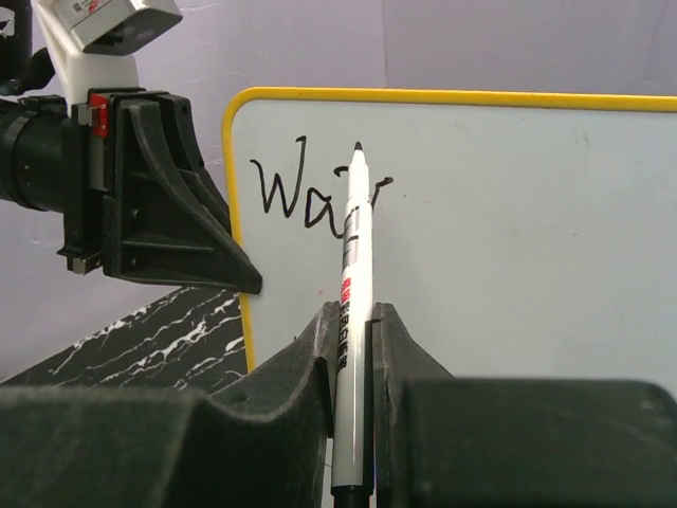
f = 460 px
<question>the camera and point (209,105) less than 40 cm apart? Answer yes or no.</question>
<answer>No.</answer>
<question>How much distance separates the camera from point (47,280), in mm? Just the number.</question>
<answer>606</answer>
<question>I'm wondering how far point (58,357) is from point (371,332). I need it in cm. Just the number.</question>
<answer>60.4</answer>
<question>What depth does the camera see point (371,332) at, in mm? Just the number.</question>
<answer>114</answer>
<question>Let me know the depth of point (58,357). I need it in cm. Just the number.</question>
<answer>59.4</answer>
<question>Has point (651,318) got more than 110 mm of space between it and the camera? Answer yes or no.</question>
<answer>Yes.</answer>
